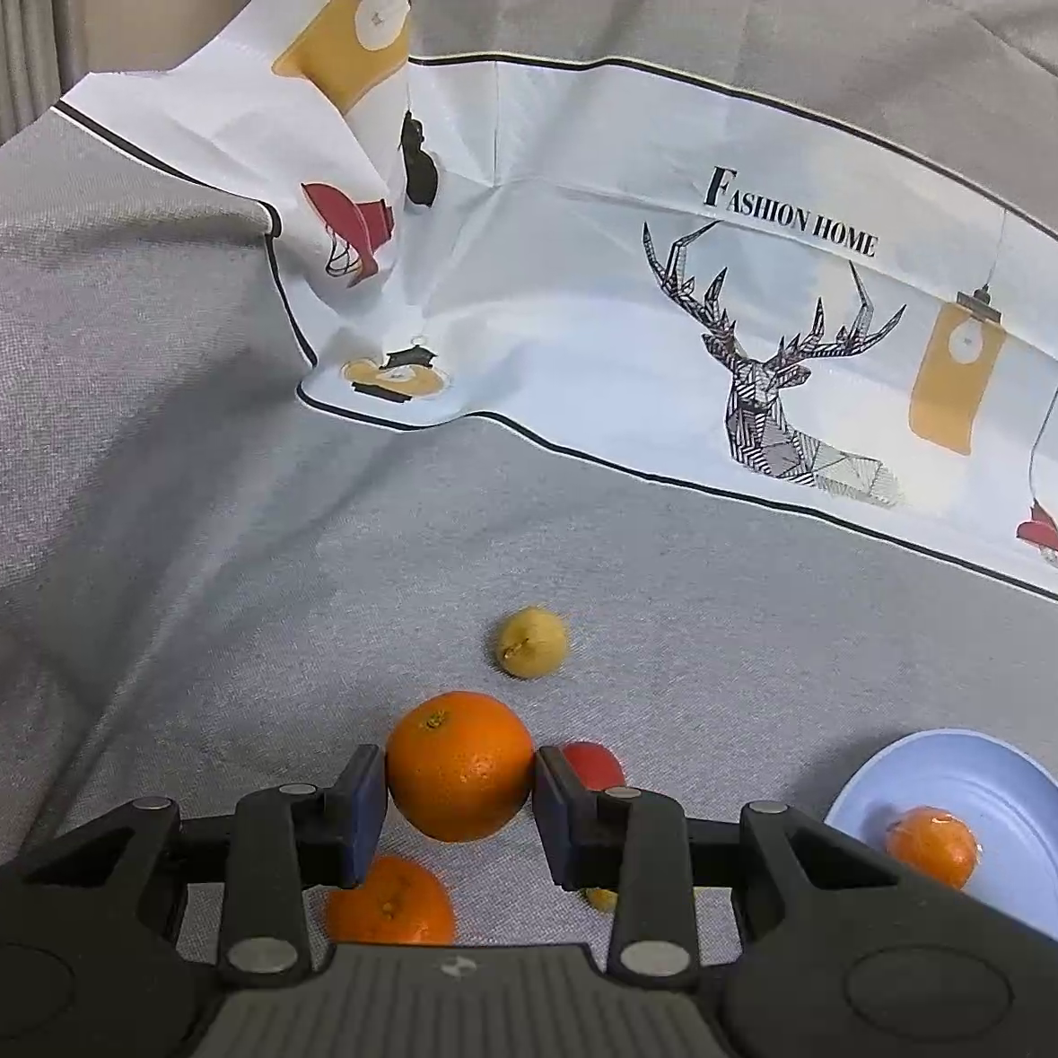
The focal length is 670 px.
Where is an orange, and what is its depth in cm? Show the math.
Position in the image: (459, 755)
Edges: (459, 692), (459, 841)
Size in the image = 841 - 692 = 149 px
True size ≈ 3.4 cm
Depth = focal length * true size / size in the image = 670 * 3.4 / 149 = 15.3 cm
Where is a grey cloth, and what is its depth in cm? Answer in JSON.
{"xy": [74, 561], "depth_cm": 18.5}
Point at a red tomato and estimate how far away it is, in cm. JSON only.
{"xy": [598, 763], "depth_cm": 21.8}
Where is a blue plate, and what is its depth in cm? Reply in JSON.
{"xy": [1021, 808], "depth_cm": 22.4}
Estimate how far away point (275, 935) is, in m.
0.07
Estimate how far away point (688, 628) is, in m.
0.28
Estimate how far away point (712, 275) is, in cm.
38.9
